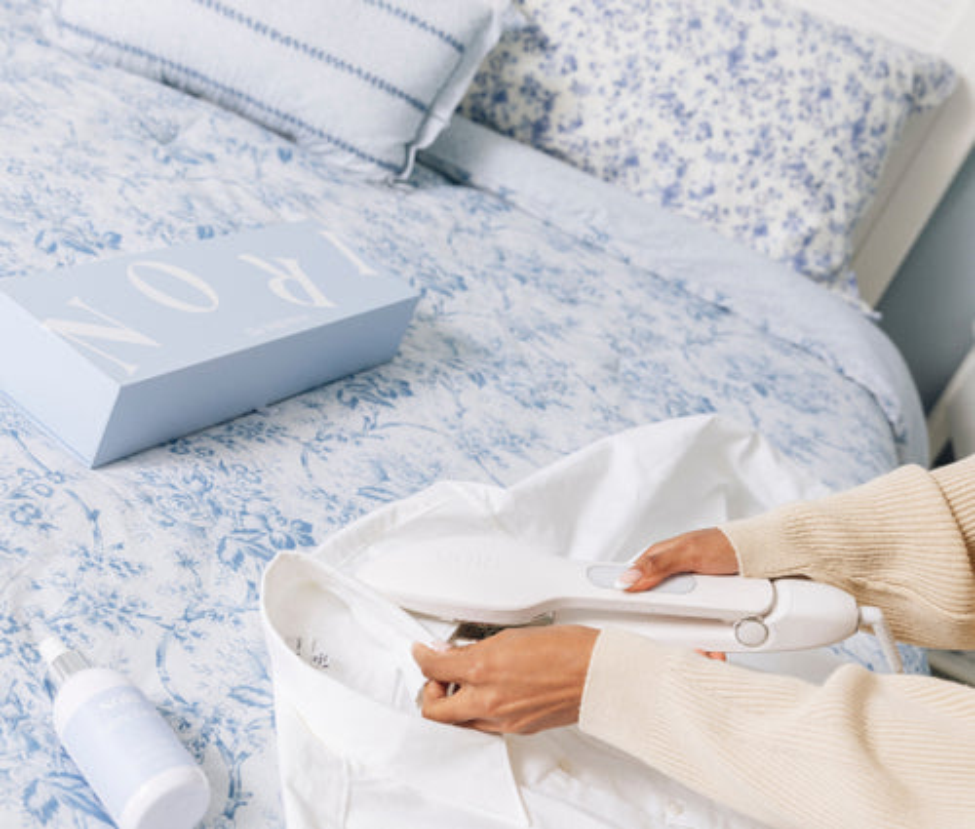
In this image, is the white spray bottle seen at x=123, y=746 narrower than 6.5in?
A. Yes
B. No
A.
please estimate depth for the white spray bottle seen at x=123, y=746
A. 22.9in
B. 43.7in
B.
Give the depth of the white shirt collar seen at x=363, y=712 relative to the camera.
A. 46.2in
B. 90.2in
A.
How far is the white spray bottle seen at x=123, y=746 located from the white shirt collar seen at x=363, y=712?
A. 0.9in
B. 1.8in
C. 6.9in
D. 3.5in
C.
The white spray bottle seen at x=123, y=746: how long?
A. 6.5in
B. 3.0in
A.
